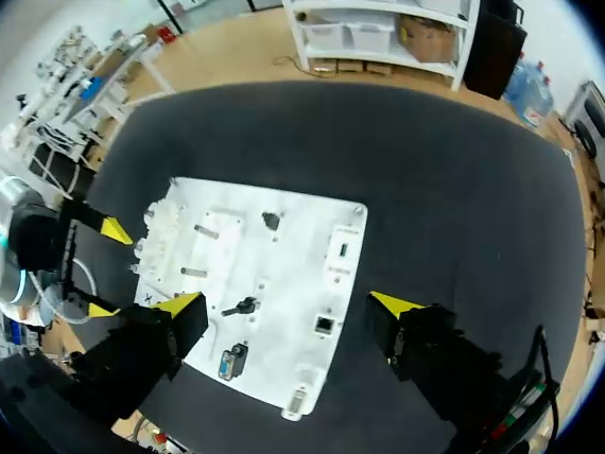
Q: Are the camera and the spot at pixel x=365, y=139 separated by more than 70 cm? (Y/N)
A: N
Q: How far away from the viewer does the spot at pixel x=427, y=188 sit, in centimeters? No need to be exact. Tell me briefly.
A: 24 cm or so.
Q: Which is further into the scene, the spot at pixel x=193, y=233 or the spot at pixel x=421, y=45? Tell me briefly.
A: Farther: the spot at pixel x=421, y=45
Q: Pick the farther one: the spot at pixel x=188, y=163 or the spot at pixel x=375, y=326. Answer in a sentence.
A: The spot at pixel x=188, y=163, it's more distant.
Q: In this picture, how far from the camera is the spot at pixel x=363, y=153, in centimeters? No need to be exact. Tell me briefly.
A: About 27 cm from the camera.
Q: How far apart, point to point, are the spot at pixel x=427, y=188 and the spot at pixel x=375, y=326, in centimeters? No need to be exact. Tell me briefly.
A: About 21 cm apart.
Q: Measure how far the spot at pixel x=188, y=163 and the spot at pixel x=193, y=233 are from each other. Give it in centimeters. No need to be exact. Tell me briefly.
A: Approximately 13 cm.
